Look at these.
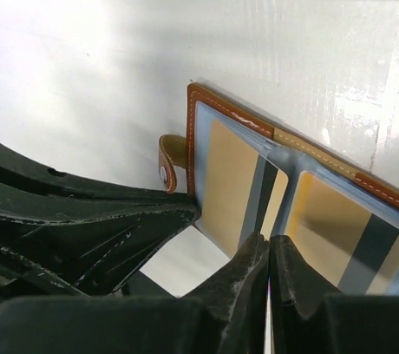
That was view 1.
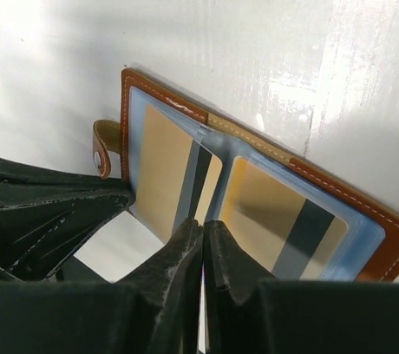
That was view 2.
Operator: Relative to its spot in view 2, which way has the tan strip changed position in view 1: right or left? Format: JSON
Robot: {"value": "right"}
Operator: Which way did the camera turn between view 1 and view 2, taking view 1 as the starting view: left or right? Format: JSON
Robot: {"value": "right"}
